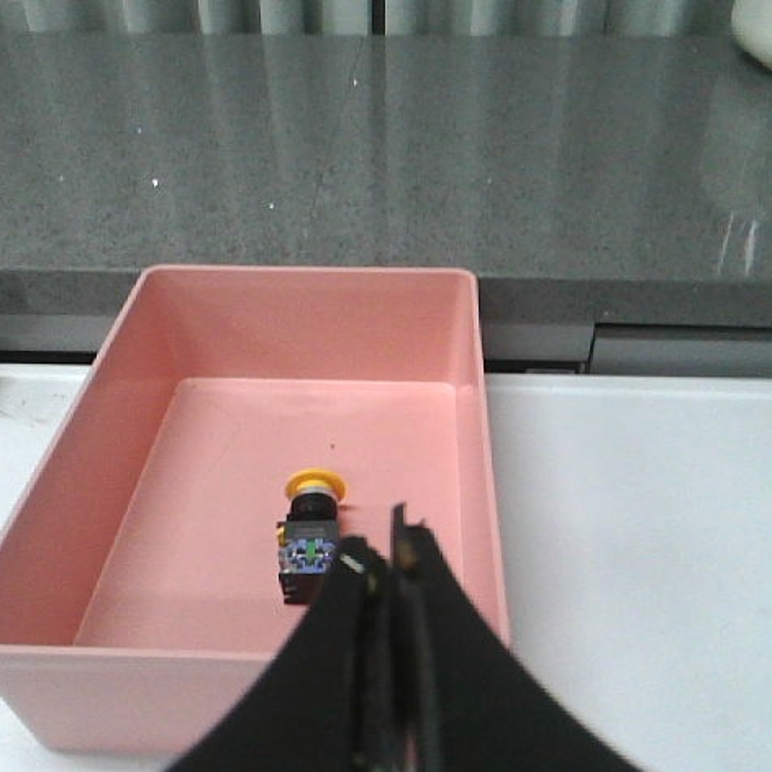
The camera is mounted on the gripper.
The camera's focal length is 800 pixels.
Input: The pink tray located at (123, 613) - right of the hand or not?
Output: No
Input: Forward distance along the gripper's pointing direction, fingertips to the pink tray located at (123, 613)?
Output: 28.9 cm
